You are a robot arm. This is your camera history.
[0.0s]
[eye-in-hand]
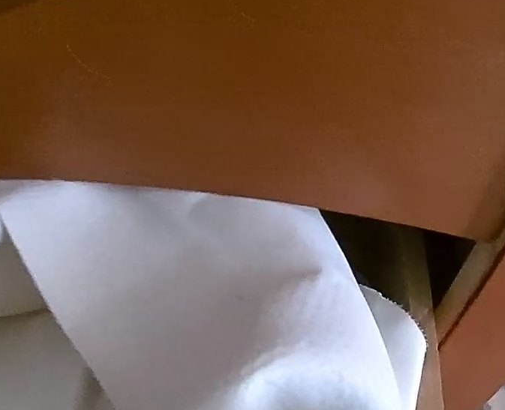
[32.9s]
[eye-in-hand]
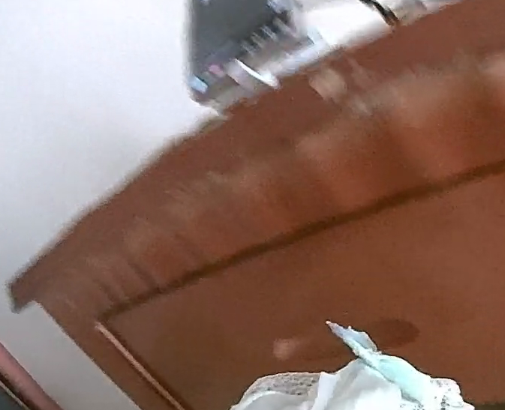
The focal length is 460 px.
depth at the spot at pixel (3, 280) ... 114.1 cm
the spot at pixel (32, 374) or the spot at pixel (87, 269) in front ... The spot at pixel (87, 269)
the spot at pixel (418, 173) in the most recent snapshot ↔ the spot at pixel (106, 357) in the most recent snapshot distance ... 29.9 cm
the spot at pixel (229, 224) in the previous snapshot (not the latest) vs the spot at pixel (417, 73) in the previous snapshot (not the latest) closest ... The spot at pixel (417, 73) in the previous snapshot (not the latest)
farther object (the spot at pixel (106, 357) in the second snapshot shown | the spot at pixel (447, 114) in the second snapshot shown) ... The spot at pixel (106, 357) in the second snapshot shown
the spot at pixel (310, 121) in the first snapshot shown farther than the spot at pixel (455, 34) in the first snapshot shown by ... 2.3 cm
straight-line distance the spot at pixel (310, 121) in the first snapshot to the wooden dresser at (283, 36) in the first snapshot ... 2.6 cm
